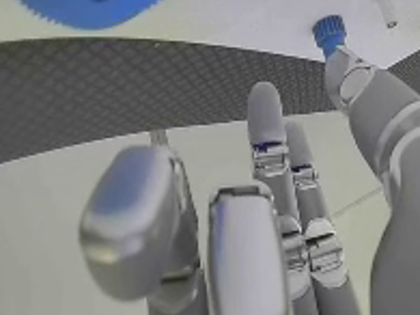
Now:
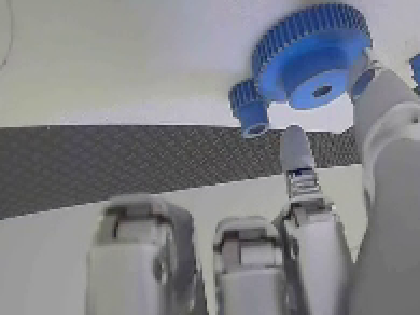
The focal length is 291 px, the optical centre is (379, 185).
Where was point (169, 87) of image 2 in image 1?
[270, 17]
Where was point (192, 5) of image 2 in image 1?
out of view
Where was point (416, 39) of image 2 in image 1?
out of view
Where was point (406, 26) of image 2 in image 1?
out of view
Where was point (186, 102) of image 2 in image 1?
[276, 33]
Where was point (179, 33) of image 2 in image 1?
out of view
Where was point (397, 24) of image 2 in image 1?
out of view
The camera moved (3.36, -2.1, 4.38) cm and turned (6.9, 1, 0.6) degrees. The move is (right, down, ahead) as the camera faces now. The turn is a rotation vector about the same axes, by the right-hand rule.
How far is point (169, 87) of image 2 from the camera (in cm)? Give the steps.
Same point in image 1: (270, 17)
Lens distortion: too large to triangulate
Depth ≈ 11.4 cm
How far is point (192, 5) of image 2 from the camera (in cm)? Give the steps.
Same point in image 1: out of view, so can't triangulate
Depth ≈ 8.3 cm
